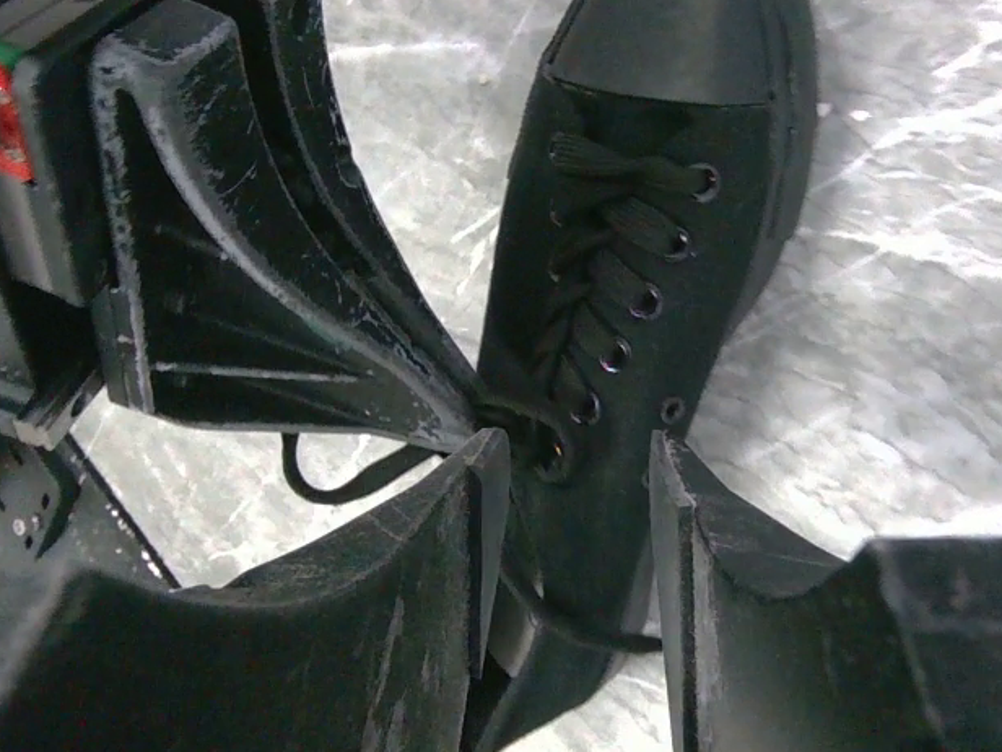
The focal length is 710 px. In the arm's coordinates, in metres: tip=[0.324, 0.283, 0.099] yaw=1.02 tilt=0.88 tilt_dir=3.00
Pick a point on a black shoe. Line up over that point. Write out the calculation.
Black shoe: pixel (657, 174)
Spot straight below the gripper: (656, 415)
Error right in the picture ≈ 0.003 m
Error up in the picture ≈ 0.062 m
Picture right, in the arm's axes = (cos(yaw), sin(yaw)) = (cos(1.02), sin(1.02)) = (0.523, 0.852)
Picture up, in the arm's axes = (-sin(yaw), cos(yaw)) = (-0.852, 0.523)
Move = error right × picture right + error up × picture up = 0.003 × (0.523, 0.852) + 0.062 × (-0.852, 0.523) = (-0.051, 0.035) m
New position = tip + move = (0.324, 0.283) + (-0.051, 0.035) = (0.273, 0.318) m
Distance to move = √((-0.051)² + 0.035²) = 0.062 m
Lined up before the move (within 0.02 m)? 0.062 ≥ 0.02, so no
